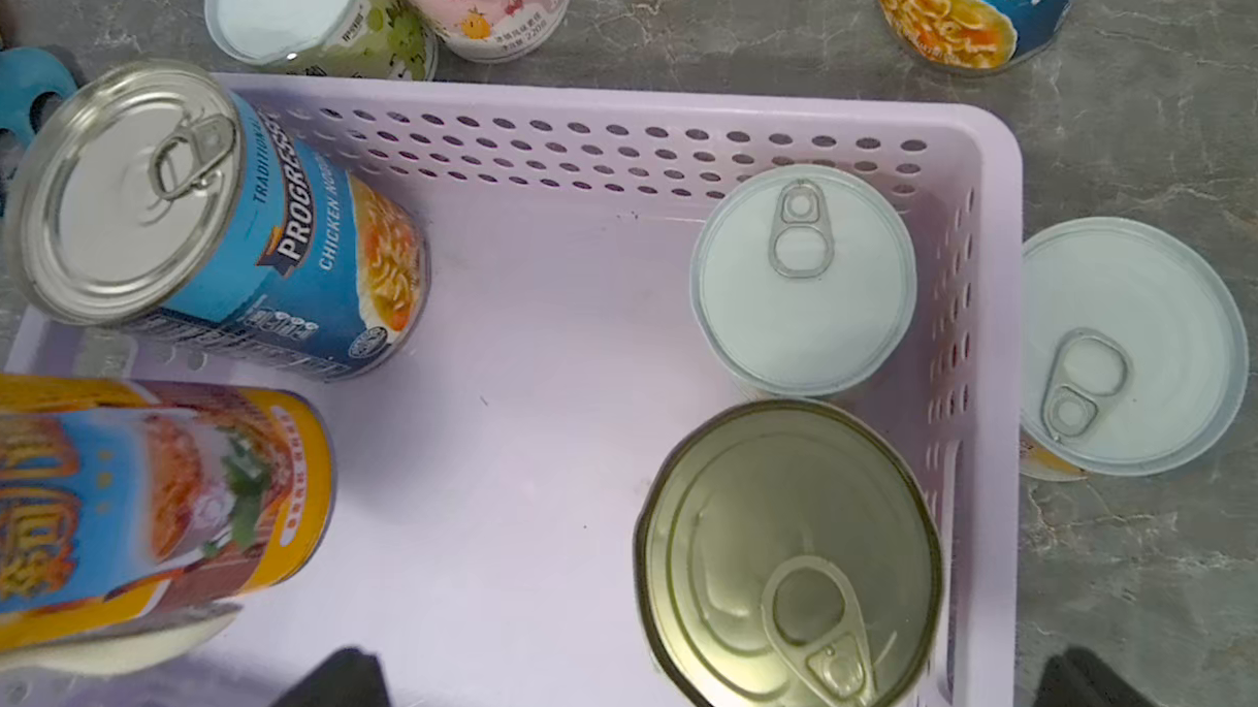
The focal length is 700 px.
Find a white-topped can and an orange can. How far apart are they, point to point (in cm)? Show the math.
White-topped can: pixel (805, 266), depth ≈ 22.9 cm
Orange can: pixel (117, 503), depth ≈ 17.9 cm
Difference in the image plane ≈ 19.5 cm
Depth difference = 22.9 - 17.9 = 5.0 cm
Distance = √(difference in the image plane² + depth difference²) = √(19.5² + 5.0²) = 20.1 cm
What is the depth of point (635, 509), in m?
0.280
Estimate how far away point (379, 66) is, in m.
0.318
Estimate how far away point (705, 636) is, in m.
0.167
